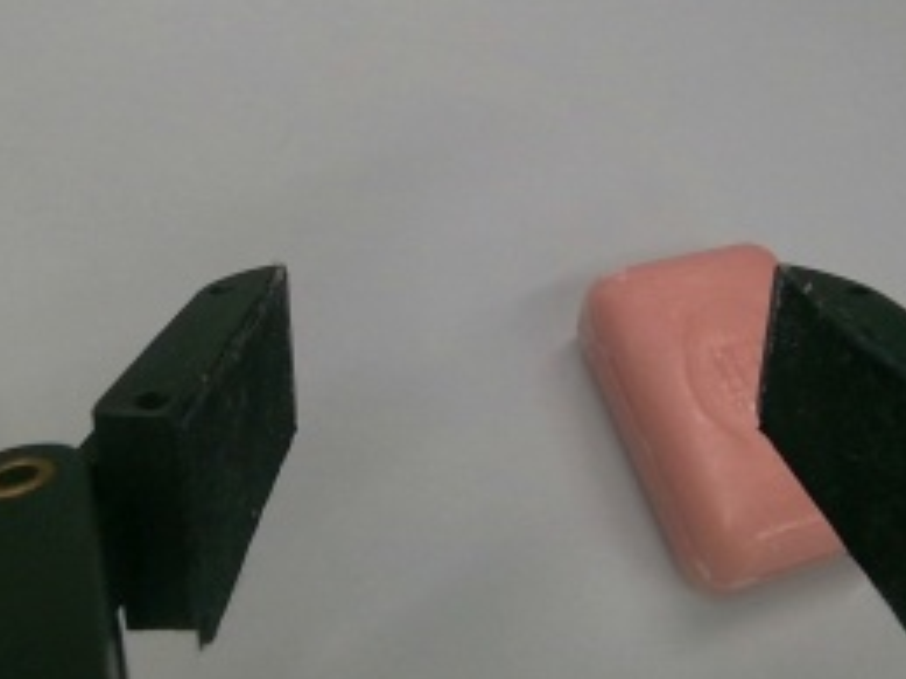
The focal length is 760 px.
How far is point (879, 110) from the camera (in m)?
0.275
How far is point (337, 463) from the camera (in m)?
0.185
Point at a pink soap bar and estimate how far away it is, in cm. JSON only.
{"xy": [673, 313], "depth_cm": 18.2}
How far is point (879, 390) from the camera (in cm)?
7.8
